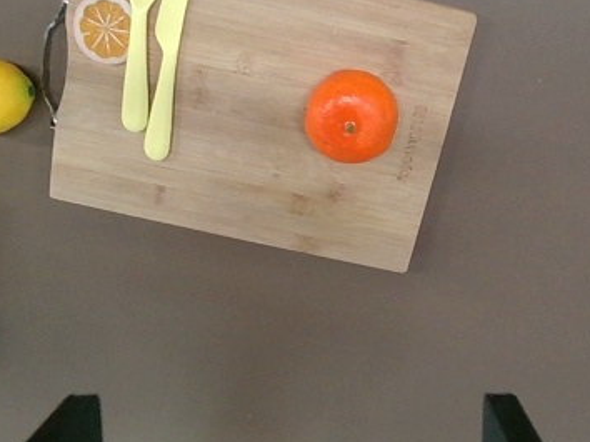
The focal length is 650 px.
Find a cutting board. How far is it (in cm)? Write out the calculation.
Pixel: (242, 174)
Opposite edges: (68, 59), (441, 146)
Span in the image = √((441 − 68)² + (146 − 59)²) = 383 px
Actual span ≈ 32.2 cm
Depth = focal length × actual span ÷ span in the image = 650 × 32.2 ÷ 383 = 54.6 cm
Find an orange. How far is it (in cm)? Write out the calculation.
Pixel: (350, 115)
Opposite edges: (351, 69), (351, 162)
Span in the image = 162 − 69 = 93 px
Actual span ≈ 7.3 cm
Depth = focal length × actual span ÷ span in the image = 650 × 7.3 ÷ 93 = 51.0 cm
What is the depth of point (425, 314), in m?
0.613
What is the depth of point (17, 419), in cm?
65.1
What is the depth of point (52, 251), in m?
0.598
